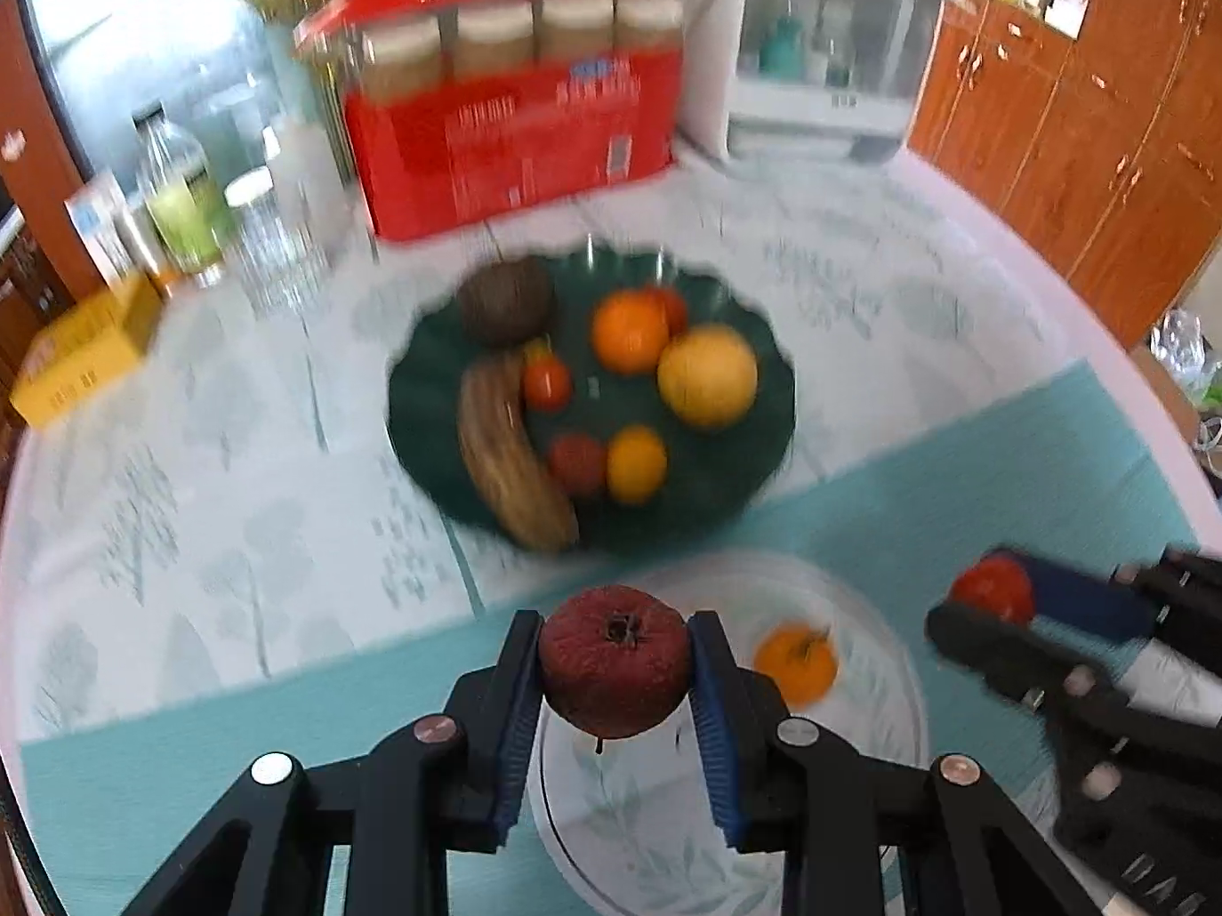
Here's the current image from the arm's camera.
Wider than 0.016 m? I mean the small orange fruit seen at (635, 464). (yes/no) Yes
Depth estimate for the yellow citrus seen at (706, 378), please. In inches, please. 11.2 in
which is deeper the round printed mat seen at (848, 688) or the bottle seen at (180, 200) The bottle
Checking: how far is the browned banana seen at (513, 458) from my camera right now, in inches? 10.1 in
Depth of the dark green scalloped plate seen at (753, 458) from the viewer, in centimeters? 29.5 cm
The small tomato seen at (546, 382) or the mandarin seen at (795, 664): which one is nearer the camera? The mandarin
